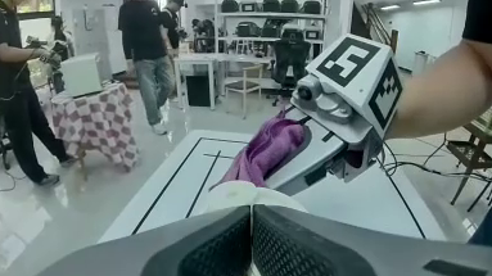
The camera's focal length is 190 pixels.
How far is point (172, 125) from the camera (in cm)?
252.4
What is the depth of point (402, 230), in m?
0.30
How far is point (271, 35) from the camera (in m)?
3.52
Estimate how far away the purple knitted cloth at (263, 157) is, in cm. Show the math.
Actual size ~ 3.6 cm
Endpoints: (248, 144), (275, 167)
Size in pixels = sqrt((275 - 248)**2 + (167 - 144)**2) = 35 px
Depth = focal length * actual size / size in pixels = 190 * 3.6 / 35 = 19.5 cm
